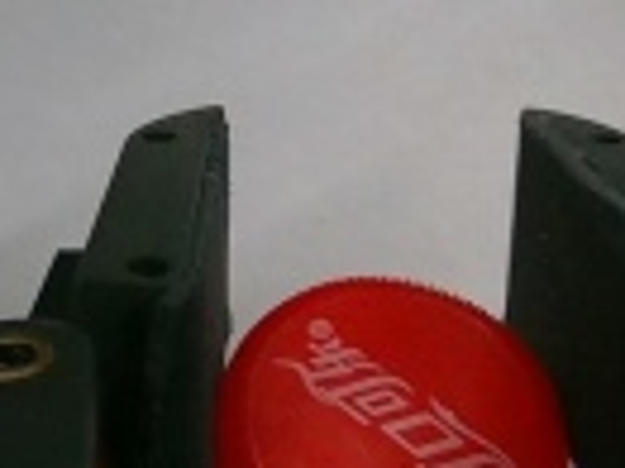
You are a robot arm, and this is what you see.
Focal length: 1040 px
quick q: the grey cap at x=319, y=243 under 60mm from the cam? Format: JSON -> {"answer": null}
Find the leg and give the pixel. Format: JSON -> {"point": null}
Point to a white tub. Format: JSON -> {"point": null}
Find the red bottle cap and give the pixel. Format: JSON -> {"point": [388, 465]}
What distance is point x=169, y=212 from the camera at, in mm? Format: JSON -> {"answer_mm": 90}
